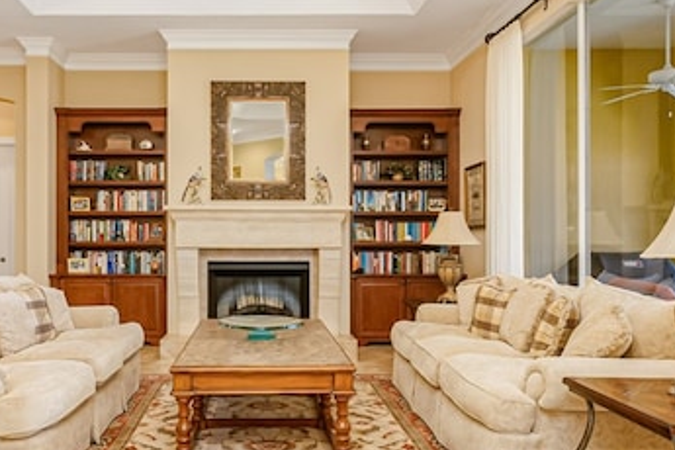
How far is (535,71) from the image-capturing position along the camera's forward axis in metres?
5.48

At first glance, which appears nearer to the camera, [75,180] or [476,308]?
[476,308]

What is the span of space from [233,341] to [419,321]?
181 cm

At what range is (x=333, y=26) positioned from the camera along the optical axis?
5867mm

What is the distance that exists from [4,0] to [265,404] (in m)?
3.93

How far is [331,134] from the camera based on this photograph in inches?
243

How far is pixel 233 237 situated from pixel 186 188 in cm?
68

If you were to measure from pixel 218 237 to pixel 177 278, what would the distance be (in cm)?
60

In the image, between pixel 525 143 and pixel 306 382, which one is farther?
pixel 525 143

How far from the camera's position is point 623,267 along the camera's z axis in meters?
4.25

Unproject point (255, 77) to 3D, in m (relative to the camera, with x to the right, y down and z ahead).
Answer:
(-0.84, -1.47, 6.06)

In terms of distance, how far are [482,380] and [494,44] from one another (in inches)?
141

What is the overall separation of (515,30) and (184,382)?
13.2 feet

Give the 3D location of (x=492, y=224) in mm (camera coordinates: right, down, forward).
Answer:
(1338, -2, 5609)

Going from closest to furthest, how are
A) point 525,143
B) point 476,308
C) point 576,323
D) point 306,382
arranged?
point 306,382 → point 576,323 → point 476,308 → point 525,143

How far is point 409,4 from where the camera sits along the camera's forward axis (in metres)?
5.54

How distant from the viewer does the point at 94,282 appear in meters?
6.05

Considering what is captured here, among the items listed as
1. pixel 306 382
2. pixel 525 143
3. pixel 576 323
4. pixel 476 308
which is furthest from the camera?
pixel 525 143

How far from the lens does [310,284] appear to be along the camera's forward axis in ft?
20.5

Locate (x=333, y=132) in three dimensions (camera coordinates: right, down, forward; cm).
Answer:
(-6, -93, 617)

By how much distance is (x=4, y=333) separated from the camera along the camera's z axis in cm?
333

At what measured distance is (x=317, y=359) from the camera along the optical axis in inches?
120

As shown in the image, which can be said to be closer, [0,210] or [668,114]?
[668,114]
